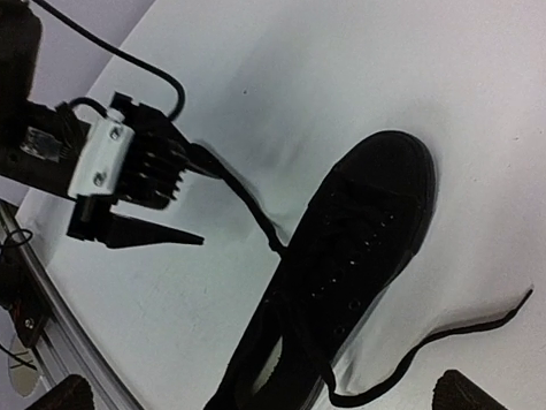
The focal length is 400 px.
Prompt: How far is pixel (139, 6) from me, looking through this camera, in cm?
Response: 63.8

Prompt: What's the depth of pixel (125, 289) in this frame, in cm?
Response: 40.4

Prompt: What's the distance from my viewpoint to pixel (320, 278), in cm?
Response: 25.5

Prompt: Tell me the distance from the viewpoint to pixel (287, 97). Give it in cm.
Response: 39.3

Prompt: What distance separates pixel (399, 195) from the camera, in cm?
Response: 25.9

Prompt: How far away from the viewer does pixel (230, 189) sit, in cm?
Response: 38.4

Prompt: Guess how far pixel (354, 40) is from the lens. Give it in cm.
Response: 38.0

